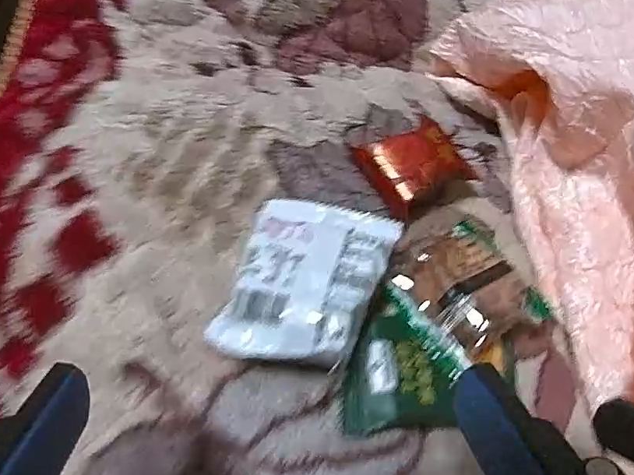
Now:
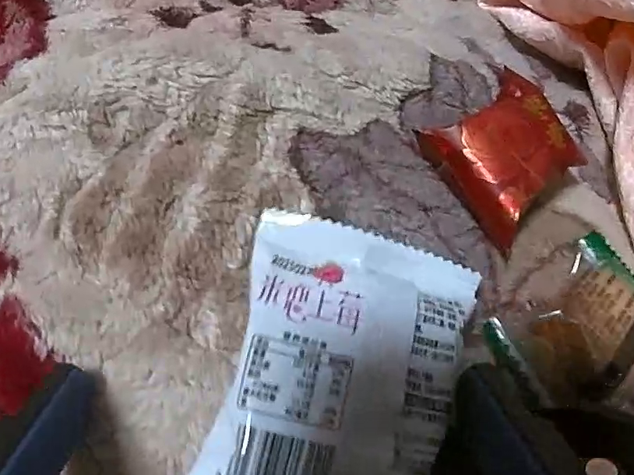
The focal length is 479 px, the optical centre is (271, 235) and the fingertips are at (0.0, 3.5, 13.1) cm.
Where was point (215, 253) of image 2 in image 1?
[215, 197]
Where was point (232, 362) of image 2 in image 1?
[219, 253]
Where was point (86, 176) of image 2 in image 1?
[143, 151]
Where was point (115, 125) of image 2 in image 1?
[163, 126]
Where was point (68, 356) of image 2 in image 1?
[120, 238]
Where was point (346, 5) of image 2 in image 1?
[323, 71]
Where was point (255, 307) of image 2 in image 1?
[255, 234]
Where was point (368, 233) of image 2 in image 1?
[314, 201]
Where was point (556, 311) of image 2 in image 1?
[426, 255]
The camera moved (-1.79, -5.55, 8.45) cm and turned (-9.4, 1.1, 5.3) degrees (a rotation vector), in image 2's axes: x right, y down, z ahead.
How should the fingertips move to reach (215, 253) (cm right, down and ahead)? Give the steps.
In image 1: (215, 197)
Lens distortion: small
Without the rotation = (215, 197) rotated by (9.4, -1.1, -5.3) degrees = (197, 122)
Parallax in y = 122 − 253 = -131 px
Pixels from centre = 122 − 235 = -113 px
Depth = (focal length × move down − pixels from centre × move ahead) ÷ parallax = (479 × (-5.55) − (-113) × 8.45) ÷ (-131) = (-2658.45 − (-954.85)) ÷ (-131) = -1703.6 ÷ (-131) = 13.0 cm
Right of the camera = (x − centre x) × depth ÷ focal length = (215 − 271) × 13.0 ÷ 479 = -1.5 cm
Down from the camera = (y − centre y) × depth ÷ focal length = (253 − 235) × 13.0 ÷ 479 = 0.5 cm
From the fingertips = (right, down, depth) − fingertips = (-1.5, 0.5, 13.0) − (0.0, 3.5, 13.1) = (-1.5, -3.0, -0.1) cm
Is that point where the fingertips would close? no
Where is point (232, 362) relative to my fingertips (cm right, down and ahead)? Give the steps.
In image 1: (219, 253)
Lens distortion: small
Without the rotation = (219, 253) rotated by (9.4, -1.1, -5.3) degrees = (208, 179)
Parallax in y = 179 − 362 = -183 px
Pixels from centre = 179 − 235 = -56 px
Depth = (focal length × move down − pixels from centre × move ahead) ÷ parallax = (479 × (-5.55) − (-56) × 8.45) ÷ (-183) = (-2658.45 − (-473.2)) ÷ (-183) = -2185.25 ÷ (-183) = 11.9 cm
Right of the camera = (x − centre x) × depth ÷ focal length = (232 − 271) × 11.9 ÷ 479 = -1.0 cm
Down from the camera = (y − centre y) × depth ÷ focal length = (362 − 235) × 11.9 ÷ 479 = 3.2 cm
From the fingertips = (right, down, depth) − fingertips = (-1.0, 3.2, 11.9) − (0.0, 3.5, 13.1) = (-1.0, -0.3, -1.2) cm
Is that point where the fingertips would close? yes
